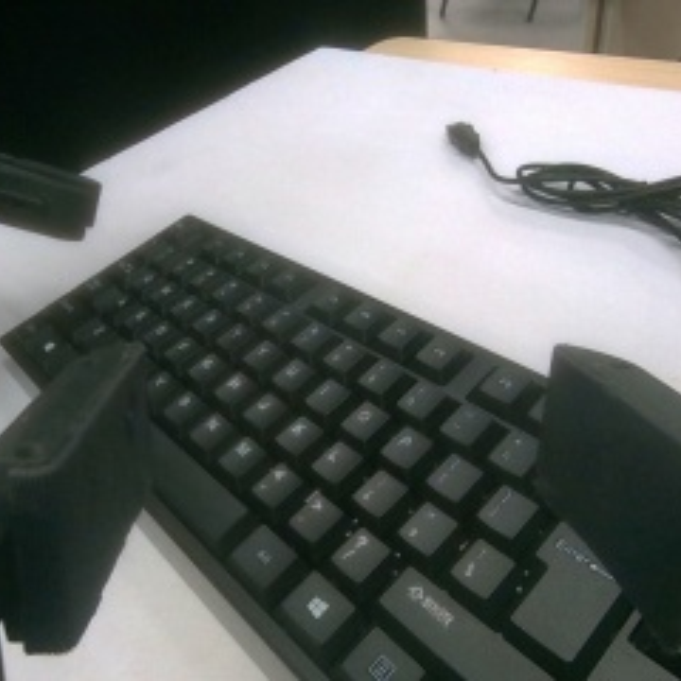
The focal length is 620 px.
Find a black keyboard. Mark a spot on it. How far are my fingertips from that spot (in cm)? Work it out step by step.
Where the fingertips would meet: pixel (337, 376), depth: about 11.2 cm
Black keyboard: pixel (350, 506), depth: about 19.7 cm
Forward = object depth - fingertip depth = 19.7 - 11.2 = 8.5 cm
Right of the fingertips: about 1.1 cm
Down from the fingertips: about 4.6 cm
Straight-line distance = sqrt(forward^2 + right^2 + down^2) = sqrt(8.5^2 + 1.1^2 + 4.6^2) = 9.7 cm
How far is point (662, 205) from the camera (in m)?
0.29
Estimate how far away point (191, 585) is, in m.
0.21
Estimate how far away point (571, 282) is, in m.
0.28
